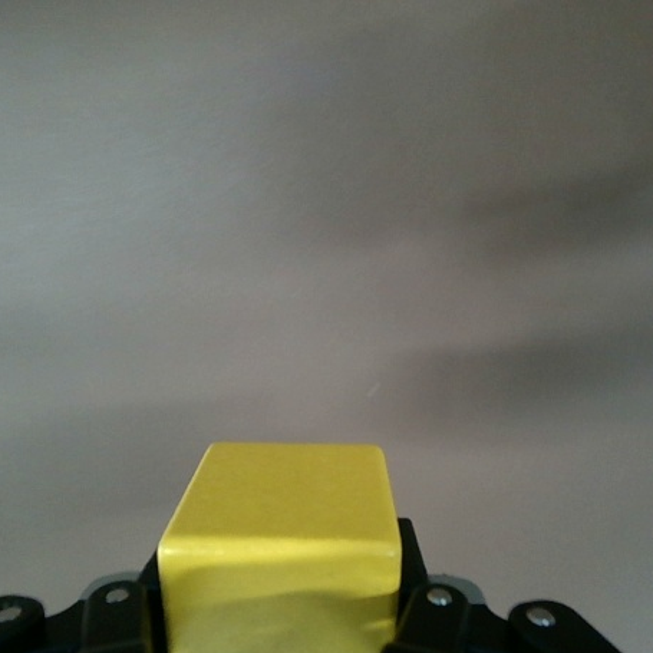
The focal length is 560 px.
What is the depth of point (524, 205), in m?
0.274
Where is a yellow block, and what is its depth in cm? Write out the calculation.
Location: (280, 544)
Edges: (160, 566), (399, 566)
Span in pixels = 399 − 160 = 239 px
Real span ≈ 4.9 cm
Distance from the camera = focal length × real span / span in pixels = 560 × 4.9 / 239 = 11.5 cm
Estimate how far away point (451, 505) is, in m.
0.318
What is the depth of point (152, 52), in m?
0.266
